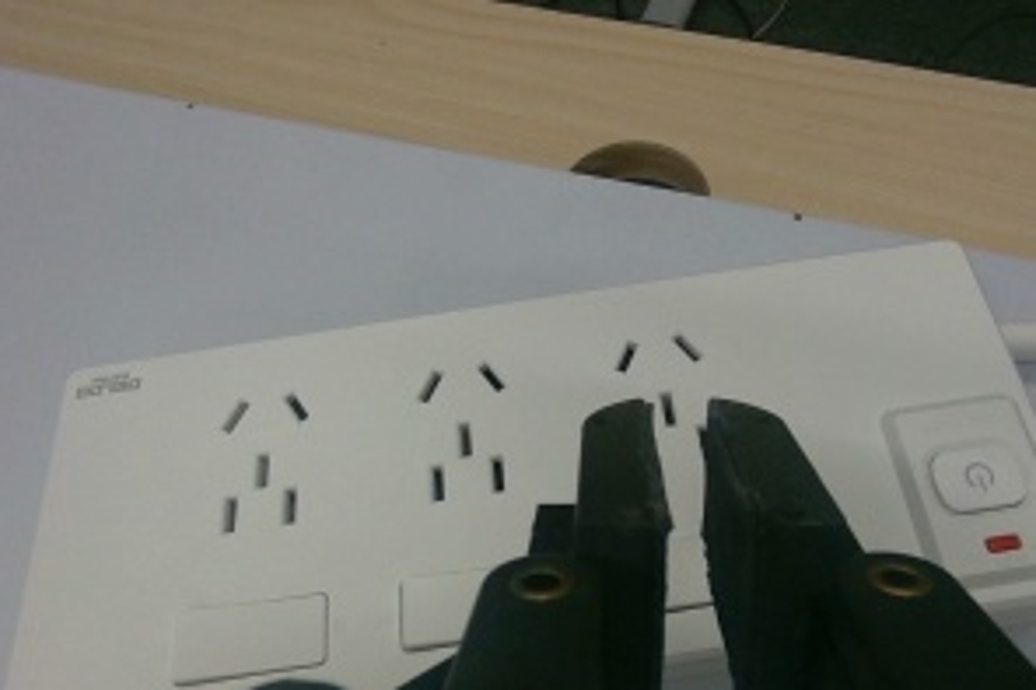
Moving a pointer rightward across the image, is the switch reached after the white power strip?
[A] no
[B] yes
B
If you listed the objects in the order a Hebrew reader scans a line, which comes last, the white power strip or the switch?
[A] the switch
[B] the white power strip
B
